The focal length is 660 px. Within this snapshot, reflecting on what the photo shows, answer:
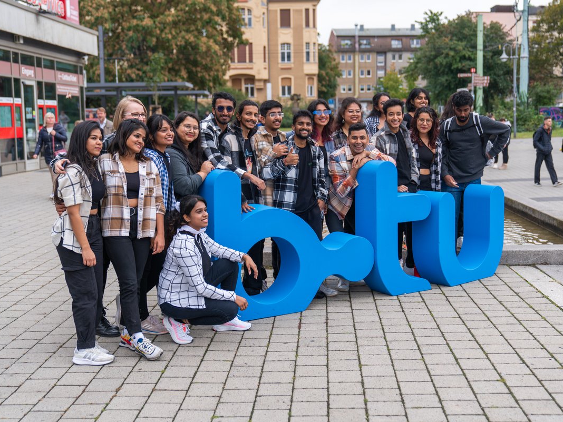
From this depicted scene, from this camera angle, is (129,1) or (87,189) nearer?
(87,189)

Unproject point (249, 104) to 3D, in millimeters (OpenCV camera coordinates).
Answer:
(-287, -962, 5939)

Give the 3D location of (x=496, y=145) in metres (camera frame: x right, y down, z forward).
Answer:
(2.33, -0.71, 7.10)

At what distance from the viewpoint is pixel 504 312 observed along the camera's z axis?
18.7 feet

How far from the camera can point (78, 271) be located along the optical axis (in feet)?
15.3

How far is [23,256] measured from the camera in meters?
8.40

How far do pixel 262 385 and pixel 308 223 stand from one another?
2339mm

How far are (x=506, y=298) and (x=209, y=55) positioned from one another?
101 ft

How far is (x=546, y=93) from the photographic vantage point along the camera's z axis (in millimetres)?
52635

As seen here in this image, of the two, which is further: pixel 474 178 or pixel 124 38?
pixel 124 38

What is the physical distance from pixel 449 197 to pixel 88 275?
3653 millimetres

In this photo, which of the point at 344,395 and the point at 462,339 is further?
the point at 462,339

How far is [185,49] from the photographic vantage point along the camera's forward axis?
3502cm

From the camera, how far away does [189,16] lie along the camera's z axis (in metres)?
34.7

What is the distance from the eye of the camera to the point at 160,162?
510 cm

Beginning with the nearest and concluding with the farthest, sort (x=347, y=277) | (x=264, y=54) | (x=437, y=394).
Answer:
1. (x=437, y=394)
2. (x=347, y=277)
3. (x=264, y=54)

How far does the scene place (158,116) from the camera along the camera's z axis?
17.0 ft

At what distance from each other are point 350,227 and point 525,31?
35.5 m

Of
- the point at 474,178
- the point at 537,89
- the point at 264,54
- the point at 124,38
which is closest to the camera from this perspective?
the point at 474,178

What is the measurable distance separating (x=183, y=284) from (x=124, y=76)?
31856mm

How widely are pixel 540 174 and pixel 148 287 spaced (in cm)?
1303

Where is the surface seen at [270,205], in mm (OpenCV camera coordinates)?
(-101, -50, 6206)

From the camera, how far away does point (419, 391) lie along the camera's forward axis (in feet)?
13.4
